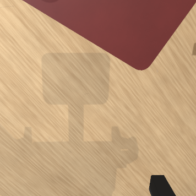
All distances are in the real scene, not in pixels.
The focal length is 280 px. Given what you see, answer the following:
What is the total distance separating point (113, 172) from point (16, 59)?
0.197 m

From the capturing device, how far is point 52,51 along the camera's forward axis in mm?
317

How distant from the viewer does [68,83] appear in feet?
1.095

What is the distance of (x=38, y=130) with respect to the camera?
354mm

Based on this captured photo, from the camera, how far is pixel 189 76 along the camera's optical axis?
0.344 meters

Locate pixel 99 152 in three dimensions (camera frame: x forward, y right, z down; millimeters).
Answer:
(375, 2, 72)

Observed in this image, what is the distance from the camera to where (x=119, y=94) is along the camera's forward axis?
345mm

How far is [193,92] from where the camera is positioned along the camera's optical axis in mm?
353

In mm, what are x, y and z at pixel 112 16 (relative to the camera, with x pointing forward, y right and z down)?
(309, 14, -86)

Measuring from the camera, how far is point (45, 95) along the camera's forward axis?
0.337 metres

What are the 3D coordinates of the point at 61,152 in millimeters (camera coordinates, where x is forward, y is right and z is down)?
(370, -48, 71)

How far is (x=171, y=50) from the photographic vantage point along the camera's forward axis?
0.330m

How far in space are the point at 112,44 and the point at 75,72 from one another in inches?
2.06

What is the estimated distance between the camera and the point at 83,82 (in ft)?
1.099
